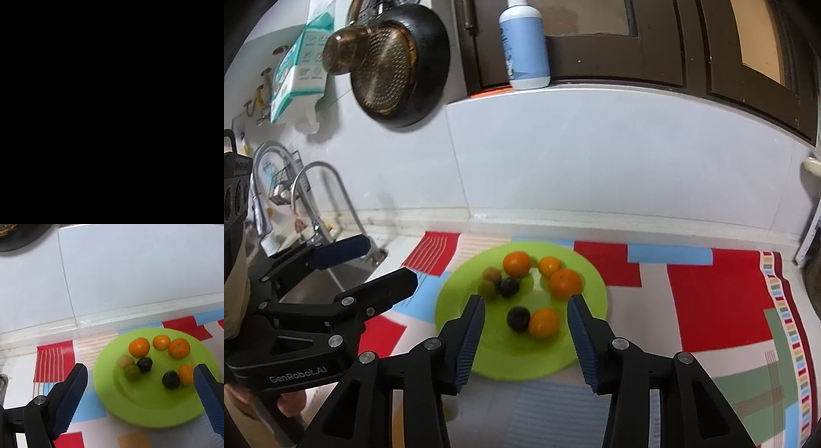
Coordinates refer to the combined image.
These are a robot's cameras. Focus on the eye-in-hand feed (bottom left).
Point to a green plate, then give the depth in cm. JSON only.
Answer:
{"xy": [142, 411], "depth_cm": 23.3}

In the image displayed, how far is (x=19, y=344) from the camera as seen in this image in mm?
360

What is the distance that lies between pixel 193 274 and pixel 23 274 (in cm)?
36.1

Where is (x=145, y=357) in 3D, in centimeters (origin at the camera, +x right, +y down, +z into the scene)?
(5.8, 3.7, 29.4)

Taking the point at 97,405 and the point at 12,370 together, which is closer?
the point at 97,405

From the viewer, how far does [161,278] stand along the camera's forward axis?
0.34 metres

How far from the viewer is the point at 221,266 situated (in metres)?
0.33

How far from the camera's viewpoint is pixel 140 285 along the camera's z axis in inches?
13.31

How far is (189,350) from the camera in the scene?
11.61 inches

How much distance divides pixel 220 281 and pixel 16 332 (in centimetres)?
51.7

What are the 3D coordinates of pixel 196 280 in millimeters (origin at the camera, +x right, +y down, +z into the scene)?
(194, -129, 348)

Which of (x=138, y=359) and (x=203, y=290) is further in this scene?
(x=203, y=290)

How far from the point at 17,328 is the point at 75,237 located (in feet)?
0.77

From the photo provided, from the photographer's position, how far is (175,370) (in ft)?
0.95

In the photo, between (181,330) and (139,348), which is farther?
(181,330)

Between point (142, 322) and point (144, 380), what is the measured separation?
0.14 metres

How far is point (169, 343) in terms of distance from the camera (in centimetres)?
31.4

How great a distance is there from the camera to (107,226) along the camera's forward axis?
0.836 feet
